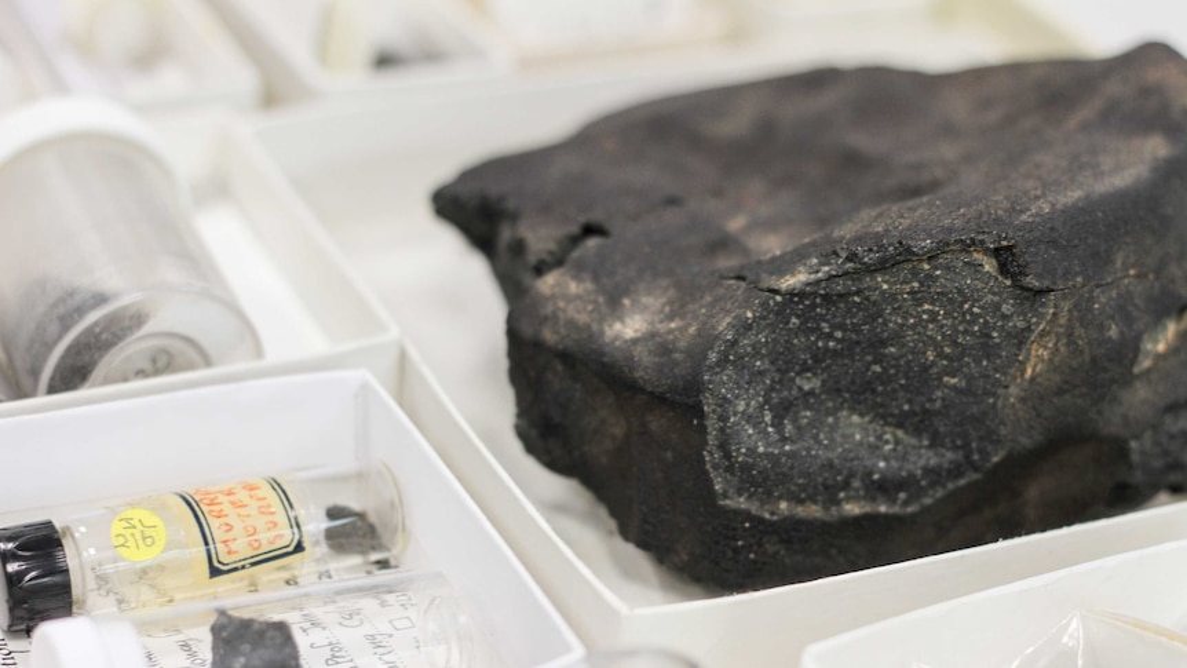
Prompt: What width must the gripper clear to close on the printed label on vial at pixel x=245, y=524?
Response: 2.0 centimeters.

